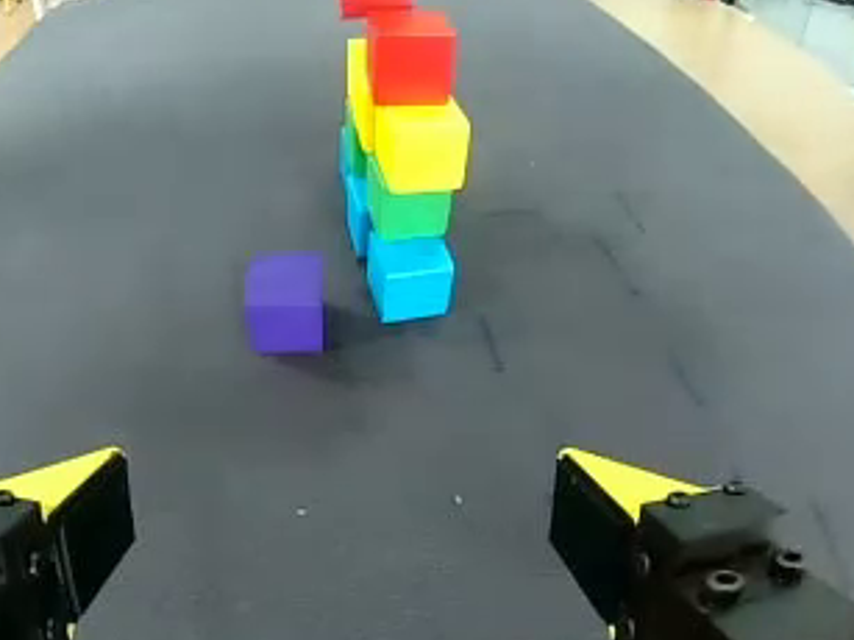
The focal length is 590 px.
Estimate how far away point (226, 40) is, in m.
0.512
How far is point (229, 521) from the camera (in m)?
0.185
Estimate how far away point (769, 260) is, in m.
0.290
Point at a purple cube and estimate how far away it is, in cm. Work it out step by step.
Pixel: (285, 301)
Edges: (285, 254), (285, 352)
Apparent size = 352 − 254 = 98 px
Actual size ≈ 4.0 cm
Depth = focal length × actual size ÷ apparent size = 590 × 4.0 ÷ 98 = 24.1 cm
